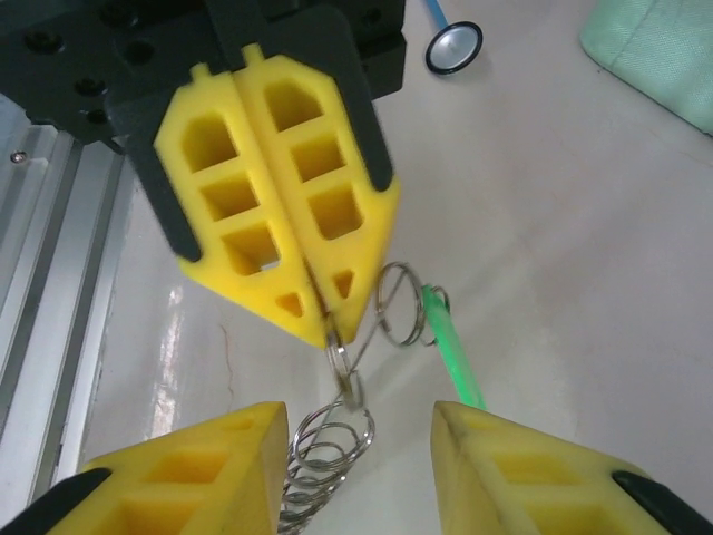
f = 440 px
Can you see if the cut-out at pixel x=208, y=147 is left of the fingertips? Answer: Yep
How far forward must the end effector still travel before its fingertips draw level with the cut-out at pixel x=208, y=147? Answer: 28 millimeters ahead.
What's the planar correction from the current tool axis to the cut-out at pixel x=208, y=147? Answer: Shift 34 millimeters left and 53 millimeters up.
